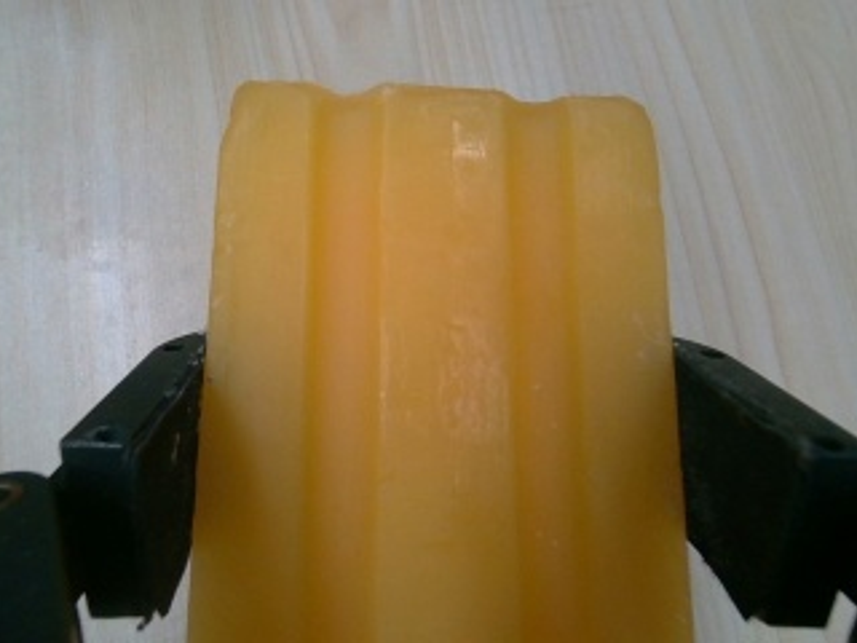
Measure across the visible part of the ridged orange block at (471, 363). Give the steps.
Physical size ≈ 6.6 cm
Edge pixels: (207, 363), (670, 363)
Size in pixels = 670 − 207 = 463 px
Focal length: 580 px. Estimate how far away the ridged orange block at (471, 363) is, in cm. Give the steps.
Depth = focal length × physical size ÷ size in pixels = 580 × 6.6 ÷ 463 = 8.3 cm
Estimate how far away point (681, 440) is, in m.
0.083
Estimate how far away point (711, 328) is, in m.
0.204
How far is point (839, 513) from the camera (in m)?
0.063
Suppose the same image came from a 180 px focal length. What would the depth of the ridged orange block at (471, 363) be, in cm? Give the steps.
Depth = focal length × physical size ÷ size in pixels = 180 × 6.6 ÷ 463 = 2.6 cm
